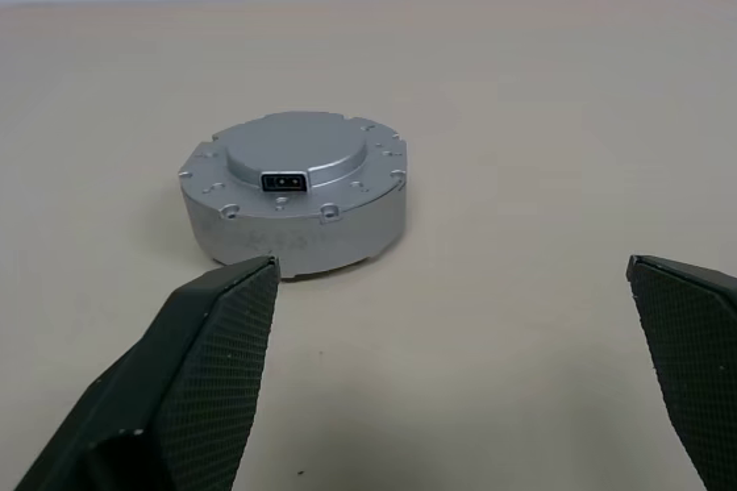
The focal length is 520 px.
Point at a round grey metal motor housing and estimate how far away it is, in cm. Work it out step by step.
Pixel: (303, 188)
Edge pixels: (183, 194), (404, 194)
Size in pixels = 404 - 183 = 221 px
Actual size: about 8.3 cm
Distance from the camera = focal length * actual size / size in pixels = 520 * 8.3 / 221 = 19.5 cm
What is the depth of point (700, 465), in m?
0.078
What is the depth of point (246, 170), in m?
0.193
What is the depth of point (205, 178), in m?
0.199
